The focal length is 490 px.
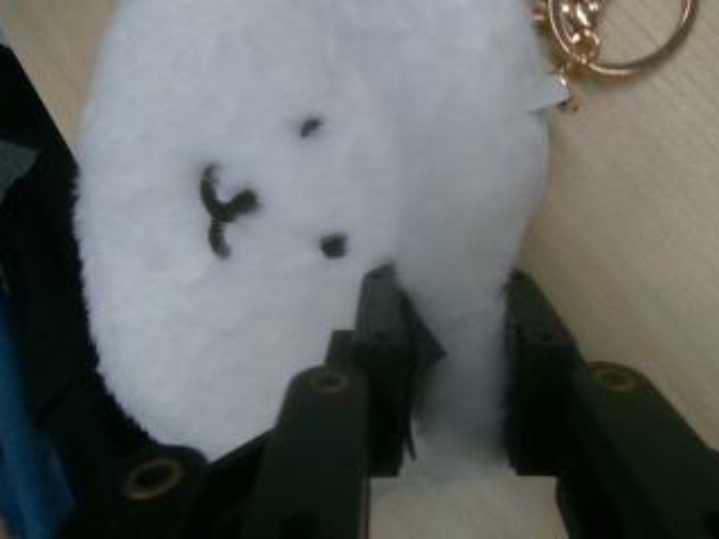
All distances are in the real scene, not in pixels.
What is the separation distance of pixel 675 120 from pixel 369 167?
0.062 meters

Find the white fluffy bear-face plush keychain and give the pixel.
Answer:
(306,192)

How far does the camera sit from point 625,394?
0.199ft

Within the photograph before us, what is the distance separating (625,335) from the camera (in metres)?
0.096

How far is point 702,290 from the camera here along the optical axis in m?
0.091

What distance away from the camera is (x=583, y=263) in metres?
0.099

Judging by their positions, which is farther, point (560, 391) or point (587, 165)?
point (587, 165)

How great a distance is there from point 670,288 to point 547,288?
0.024 metres

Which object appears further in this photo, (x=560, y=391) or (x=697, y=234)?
(x=697, y=234)

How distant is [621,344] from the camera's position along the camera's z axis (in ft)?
0.317

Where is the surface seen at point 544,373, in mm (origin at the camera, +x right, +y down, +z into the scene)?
(26, 15, 67)

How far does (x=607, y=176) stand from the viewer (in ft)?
0.320

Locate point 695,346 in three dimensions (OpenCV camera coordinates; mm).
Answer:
(67, 15, 91)

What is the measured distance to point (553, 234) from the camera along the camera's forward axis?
10.2 centimetres

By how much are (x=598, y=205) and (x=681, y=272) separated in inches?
0.82

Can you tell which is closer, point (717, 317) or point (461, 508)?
point (717, 317)

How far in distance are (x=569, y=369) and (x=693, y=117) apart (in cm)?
6.3

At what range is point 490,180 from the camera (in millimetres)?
78
